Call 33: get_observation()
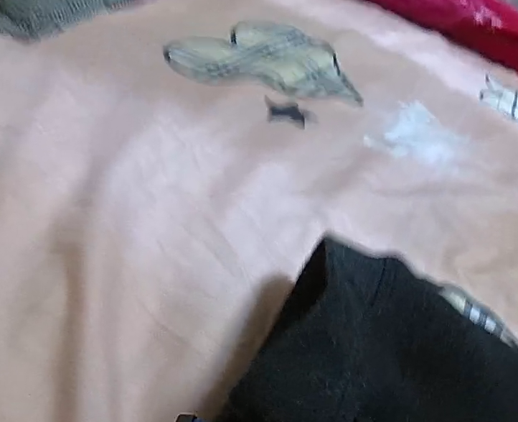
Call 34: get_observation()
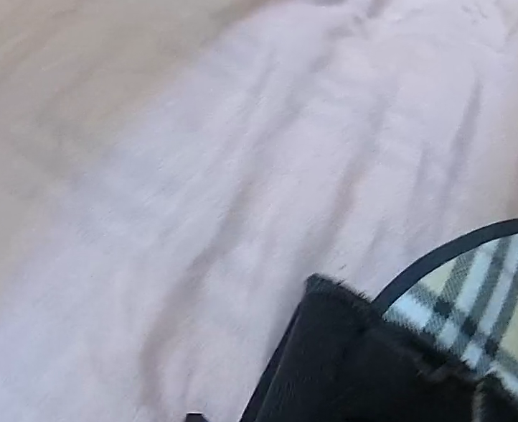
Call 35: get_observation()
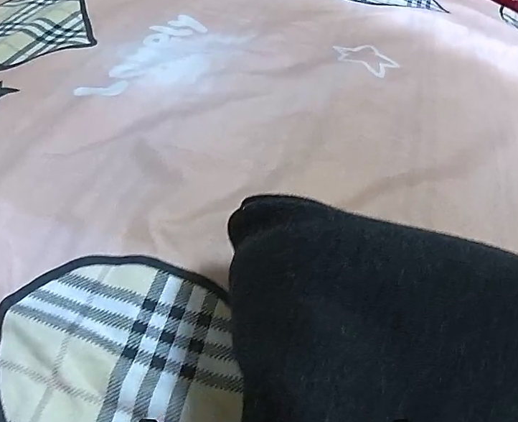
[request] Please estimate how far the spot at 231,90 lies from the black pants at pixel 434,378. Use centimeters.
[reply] 23.8 cm
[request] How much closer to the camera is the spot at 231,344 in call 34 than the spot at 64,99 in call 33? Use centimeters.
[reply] 17.2 cm
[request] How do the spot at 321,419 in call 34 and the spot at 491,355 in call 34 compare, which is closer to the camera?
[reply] the spot at 321,419 in call 34
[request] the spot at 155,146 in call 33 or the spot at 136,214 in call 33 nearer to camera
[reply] the spot at 136,214 in call 33
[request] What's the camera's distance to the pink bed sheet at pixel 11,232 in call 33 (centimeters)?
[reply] 19.5 cm
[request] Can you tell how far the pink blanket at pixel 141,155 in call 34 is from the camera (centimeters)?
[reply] 15.2 cm
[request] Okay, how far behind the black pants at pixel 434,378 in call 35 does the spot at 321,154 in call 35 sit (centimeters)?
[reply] 15.2 cm
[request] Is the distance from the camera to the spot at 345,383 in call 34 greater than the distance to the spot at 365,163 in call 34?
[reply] no
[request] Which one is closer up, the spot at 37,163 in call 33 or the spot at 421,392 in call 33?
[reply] the spot at 421,392 in call 33
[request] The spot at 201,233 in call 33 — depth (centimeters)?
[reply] 22.7 cm
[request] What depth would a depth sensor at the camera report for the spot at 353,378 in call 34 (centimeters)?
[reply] 9.2 cm
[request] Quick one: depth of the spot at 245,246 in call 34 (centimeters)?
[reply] 13.9 cm
